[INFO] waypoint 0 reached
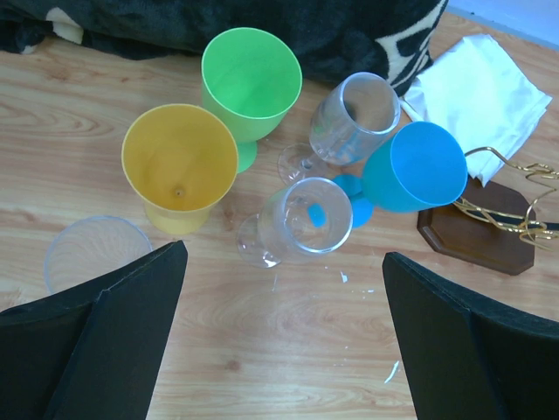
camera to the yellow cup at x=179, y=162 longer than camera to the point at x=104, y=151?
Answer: no
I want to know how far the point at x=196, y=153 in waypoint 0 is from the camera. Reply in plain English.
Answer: Seen from the camera, the point at x=196, y=153 in waypoint 0 lies at a depth of 318 millimetres.
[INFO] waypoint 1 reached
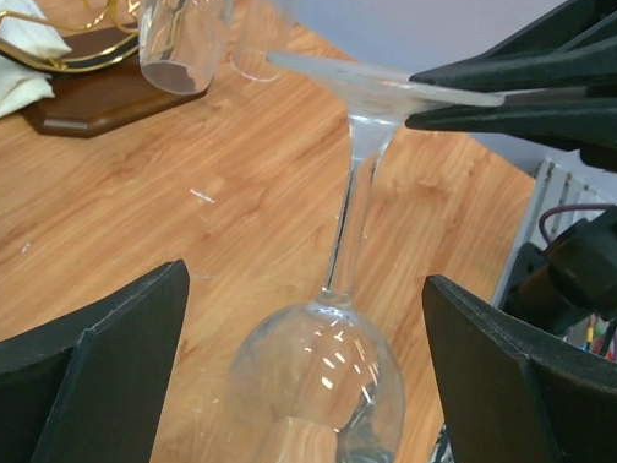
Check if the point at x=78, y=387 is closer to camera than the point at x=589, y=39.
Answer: yes
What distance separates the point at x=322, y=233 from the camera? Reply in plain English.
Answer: The point at x=322, y=233 lies at roughly 484 millimetres from the camera.
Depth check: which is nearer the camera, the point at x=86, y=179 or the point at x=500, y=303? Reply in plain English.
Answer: Comparing the point at x=86, y=179 and the point at x=500, y=303, the smaller distance from the camera belongs to the point at x=86, y=179.
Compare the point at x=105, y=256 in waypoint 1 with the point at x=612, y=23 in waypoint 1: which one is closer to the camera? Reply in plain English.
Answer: In the depth comparison of the point at x=105, y=256 in waypoint 1 and the point at x=612, y=23 in waypoint 1, the closer one is the point at x=612, y=23 in waypoint 1.
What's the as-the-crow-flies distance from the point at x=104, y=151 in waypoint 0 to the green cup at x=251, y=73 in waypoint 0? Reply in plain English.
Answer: The 3D distance between the point at x=104, y=151 in waypoint 0 and the green cup at x=251, y=73 in waypoint 0 comes to 195 millimetres.
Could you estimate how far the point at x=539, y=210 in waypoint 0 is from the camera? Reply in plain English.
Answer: Judging by eye, the point at x=539, y=210 in waypoint 0 is 573 millimetres from the camera.
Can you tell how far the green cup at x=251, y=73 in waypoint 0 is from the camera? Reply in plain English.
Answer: The green cup at x=251, y=73 in waypoint 0 has a depth from the camera of 335 millimetres.
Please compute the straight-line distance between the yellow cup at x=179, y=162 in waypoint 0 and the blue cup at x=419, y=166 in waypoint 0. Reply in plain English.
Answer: A string stretched from the yellow cup at x=179, y=162 in waypoint 0 to the blue cup at x=419, y=166 in waypoint 0 would measure 244 millimetres.
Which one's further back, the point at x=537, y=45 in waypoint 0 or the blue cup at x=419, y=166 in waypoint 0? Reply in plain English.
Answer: Between the point at x=537, y=45 in waypoint 0 and the blue cup at x=419, y=166 in waypoint 0, the one lying at greater depth is the point at x=537, y=45 in waypoint 0.
